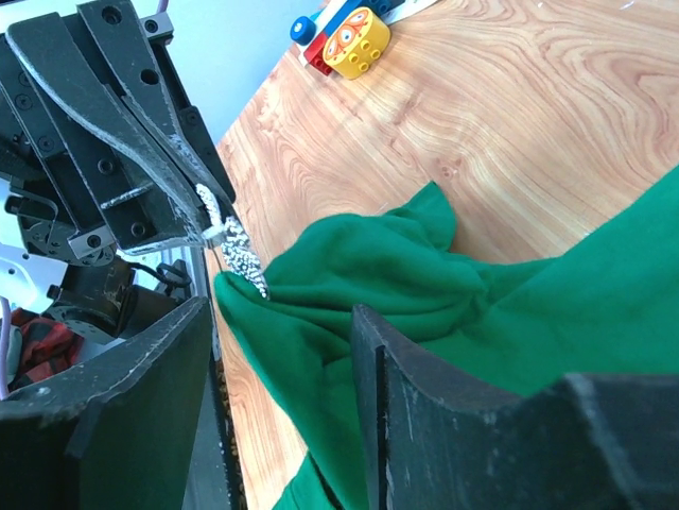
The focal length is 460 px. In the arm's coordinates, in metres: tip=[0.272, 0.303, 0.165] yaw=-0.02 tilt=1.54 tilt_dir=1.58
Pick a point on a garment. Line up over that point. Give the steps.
Garment: pixel (634, 305)
Going straight down, the gripper lands at: (498, 412)
Gap right in the picture ≈ 0.077 m
Gap up in the picture ≈ 0.023 m
Picture right, in the arm's axes = (cos(yaw), sin(yaw)) = (cos(-0.02), sin(-0.02)) = (1.000, -0.020)
Picture up, in the arm's axes = (-sin(yaw), cos(yaw)) = (0.020, 1.000)
Move = gap right * picture right + gap up * picture up = 0.077 * (1.000, -0.020) + 0.023 * (0.020, 1.000) = (0.077, 0.021) m
Target = tip + move = (0.272, 0.303) + (0.077, 0.021) = (0.349, 0.324) m
Length of the move = sqrt(0.077^2 + 0.021^2) = 0.080 m
Lined up before moving (within 0.02 m)? 0.080 >= 0.02, so no
